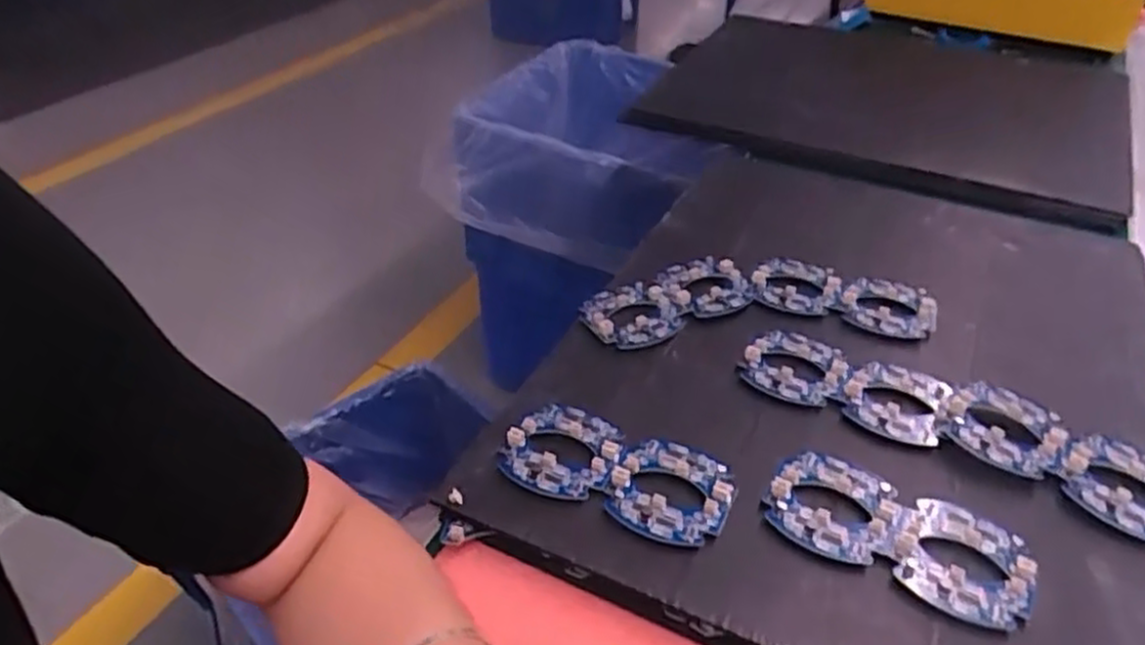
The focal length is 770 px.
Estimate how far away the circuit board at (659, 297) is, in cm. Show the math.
Edges: (591, 333), (743, 276)
Actual size ~ 11.6 cm
Size in the image = sqrt((743 - 591)**2 + (333 - 276)**2) = 162 px
Depth = focal length * actual size / size in the image = 770 * 11.6 / 162 = 55.1 cm
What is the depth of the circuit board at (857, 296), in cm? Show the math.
Edges: (749, 278), (937, 319)
Actual size ~ 13.9 cm
Size in the image = sqrt((937 - 749)**2 + (319 - 278)**2) = 192 px
Depth = focal length * actual size / size in the image = 770 * 13.9 / 192 = 55.7 cm
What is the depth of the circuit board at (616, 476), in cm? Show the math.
Edges: (506, 431), (726, 517)
Actual size ~ 13.0 cm
Size in the image = sqrt((726 - 506)**2 + (517 - 431)**2) = 236 px
Depth = focal length * actual size / size in the image = 770 * 13.0 / 236 = 42.4 cm
